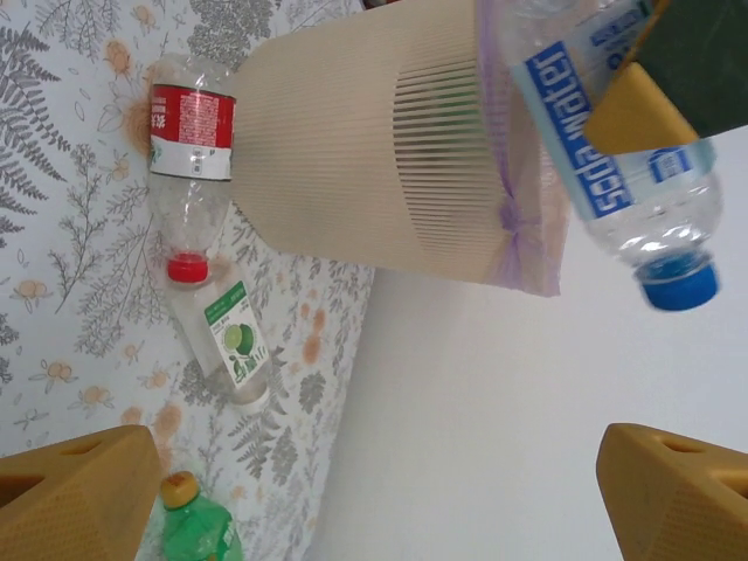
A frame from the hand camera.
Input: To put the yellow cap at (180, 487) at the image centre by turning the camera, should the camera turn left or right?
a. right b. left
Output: b
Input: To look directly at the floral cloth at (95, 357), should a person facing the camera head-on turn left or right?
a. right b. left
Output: a
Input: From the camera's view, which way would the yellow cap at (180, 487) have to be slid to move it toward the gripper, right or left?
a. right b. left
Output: a
